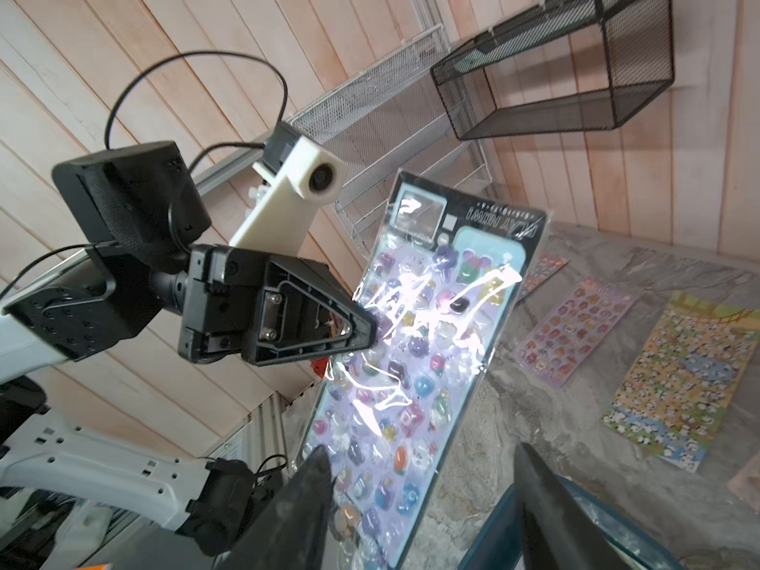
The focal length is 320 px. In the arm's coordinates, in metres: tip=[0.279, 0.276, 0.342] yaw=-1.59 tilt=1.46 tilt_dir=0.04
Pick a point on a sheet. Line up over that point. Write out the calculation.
Sheet: pixel (420, 345)
Where the gripper would land: below the image
Gap right in the image: about -0.016 m
Gap up in the image: about 0.078 m
Image right, in the arm's axes = (cos(yaw), sin(yaw)) = (cos(-1.59), sin(-1.59)) = (-0.019, -1.000)
Image up, in the arm's axes = (-sin(yaw), cos(yaw)) = (1.000, -0.019)
Move = gap right * image right + gap up * image up = -0.016 * (-0.019, -1.000) + 0.078 * (1.000, -0.019) = (0.078, 0.015) m
New position = tip + move = (0.279, 0.276) + (0.078, 0.015) = (0.357, 0.291) m
Distance to move = sqrt(0.078^2 + 0.015^2) = 0.079 m
Lined up before moving (within 0.02 m)? 0.079 >= 0.02, so no
